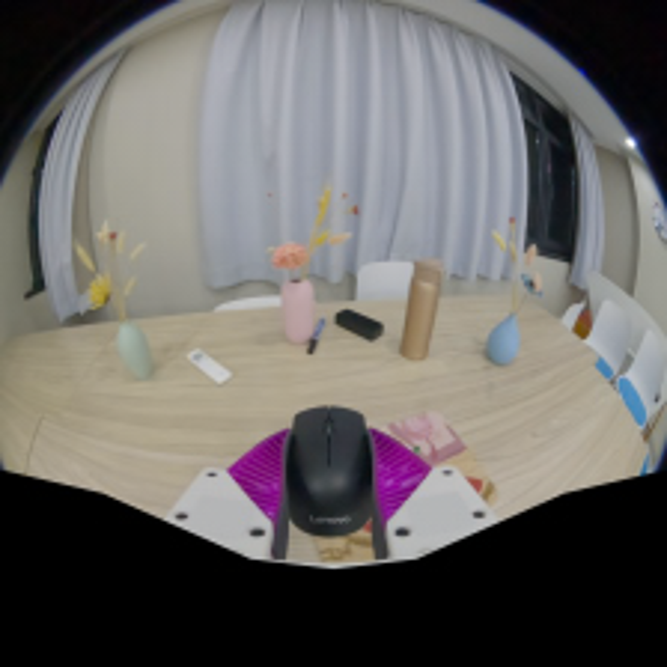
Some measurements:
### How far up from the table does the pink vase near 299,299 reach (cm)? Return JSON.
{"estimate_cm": 14.7}

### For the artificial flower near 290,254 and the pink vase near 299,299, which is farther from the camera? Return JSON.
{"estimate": "pink vase"}

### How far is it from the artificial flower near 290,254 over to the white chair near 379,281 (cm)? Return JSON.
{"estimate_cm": 74.5}

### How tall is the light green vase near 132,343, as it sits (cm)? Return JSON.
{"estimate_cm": 13.3}

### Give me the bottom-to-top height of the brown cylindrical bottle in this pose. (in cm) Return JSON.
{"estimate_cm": 20.6}

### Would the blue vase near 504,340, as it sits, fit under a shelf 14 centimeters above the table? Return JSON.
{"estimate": true}

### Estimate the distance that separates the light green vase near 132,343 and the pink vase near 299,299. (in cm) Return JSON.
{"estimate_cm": 36.5}

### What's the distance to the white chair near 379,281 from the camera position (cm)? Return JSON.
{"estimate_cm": 113.8}

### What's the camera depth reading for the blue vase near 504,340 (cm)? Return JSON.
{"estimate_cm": 49.2}

